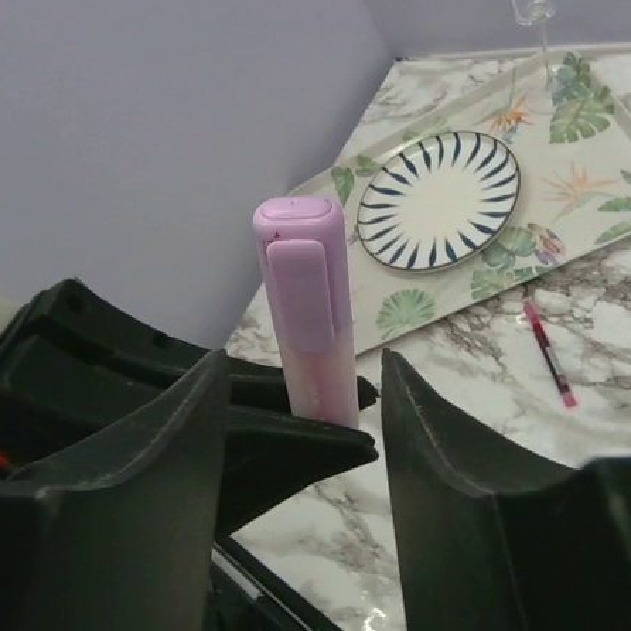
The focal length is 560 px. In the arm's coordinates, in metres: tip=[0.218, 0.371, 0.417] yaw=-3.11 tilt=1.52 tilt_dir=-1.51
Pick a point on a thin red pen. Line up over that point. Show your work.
Thin red pen: pixel (549, 351)
Going straight down, the gripper lands at: (574, 582)
Error right in the picture: about 0.030 m (as if seen from straight overhead; perspective puts the point's pixel left of the landing spot)
Error up in the picture: about 0.193 m
Picture right, in the arm's axes = (cos(yaw), sin(yaw)) = (cos(-3.11), sin(-3.11)) = (-1.000, -0.032)
Picture up, in the arm's axes = (-sin(yaw), cos(yaw)) = (0.032, -1.000)
Move = error right * picture right + error up * picture up = 0.030 * (-1.000, -0.032) + 0.193 * (0.032, -1.000) = (-0.024, -0.194) m
New position = tip + move = (0.218, 0.371) + (-0.024, -0.194) = (0.194, 0.177) m
Distance to move = sqrt((-0.024)^2 + (-0.194)^2) = 0.195 m
Lined up before moving (within 0.02 m)? 0.195 >= 0.02, so no
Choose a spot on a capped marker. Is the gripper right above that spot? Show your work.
Capped marker: pixel (309, 311)
Going straight down, the gripper lands at: (574, 582)
Error right in the picture: about 0.003 m
Error up in the picture: about 0.015 m
Picture right, in the arm's axes = (cos(yaw), sin(yaw)) = (cos(-3.11), sin(-3.11)) = (-1.000, -0.032)
Picture up, in the arm's axes = (-sin(yaw), cos(yaw)) = (0.032, -1.000)
Move = error right * picture right + error up * picture up = 0.003 * (-1.000, -0.032) + 0.015 * (0.032, -1.000) = (-0.003, -0.015) m
New position = tip + move = (0.218, 0.371) + (-0.003, -0.015) = (0.215, 0.356) m
Distance to move = sqrt((-0.003)^2 + (-0.015)^2) = 0.015 m
Lined up (within 0.02 m)? 0.015 < 0.02, so yes
